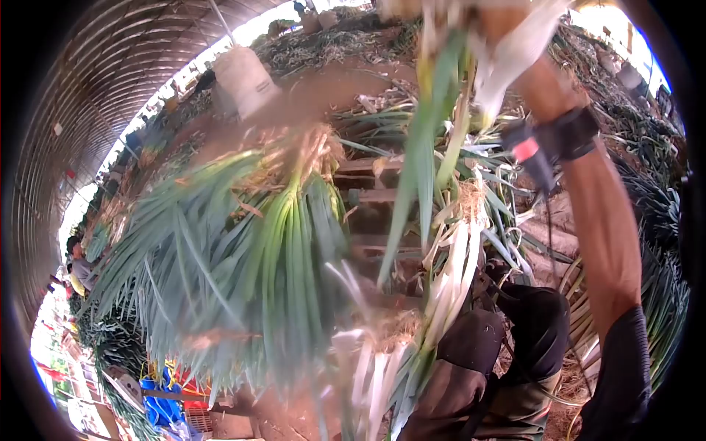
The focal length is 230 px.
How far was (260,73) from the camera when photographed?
1.748 metres

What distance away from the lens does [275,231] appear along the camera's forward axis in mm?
485

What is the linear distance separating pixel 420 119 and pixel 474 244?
326 mm

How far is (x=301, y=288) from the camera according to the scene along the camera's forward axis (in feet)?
1.670

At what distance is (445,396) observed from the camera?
32.8 centimetres

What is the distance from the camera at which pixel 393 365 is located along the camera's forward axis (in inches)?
15.90

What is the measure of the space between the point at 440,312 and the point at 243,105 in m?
2.400

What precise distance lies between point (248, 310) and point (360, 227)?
640 millimetres

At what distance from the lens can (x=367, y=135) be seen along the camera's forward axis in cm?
123.9

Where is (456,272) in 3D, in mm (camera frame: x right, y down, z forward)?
(237, 97, 476)

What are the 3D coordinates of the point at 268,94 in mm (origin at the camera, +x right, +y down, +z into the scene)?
(-857, -1372, 1889)

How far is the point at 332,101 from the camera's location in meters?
1.557

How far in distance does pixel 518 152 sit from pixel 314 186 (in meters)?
0.555

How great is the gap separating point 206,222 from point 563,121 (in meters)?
0.588

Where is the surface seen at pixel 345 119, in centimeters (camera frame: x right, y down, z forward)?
(-5.3, -73.0, 138.6)

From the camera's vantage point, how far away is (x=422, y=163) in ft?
1.068

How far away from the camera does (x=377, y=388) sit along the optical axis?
0.361 metres

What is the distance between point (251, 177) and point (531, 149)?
2.058ft
